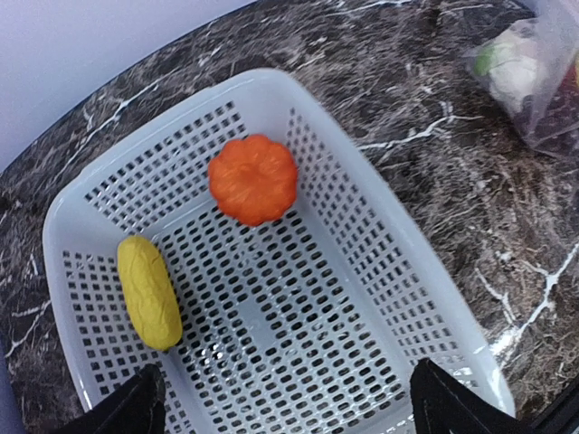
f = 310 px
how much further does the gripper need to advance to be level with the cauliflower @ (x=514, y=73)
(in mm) Looks like 227 mm.
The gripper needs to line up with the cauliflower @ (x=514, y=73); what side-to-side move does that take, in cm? 24.9 cm right to line up with the cauliflower @ (x=514, y=73).
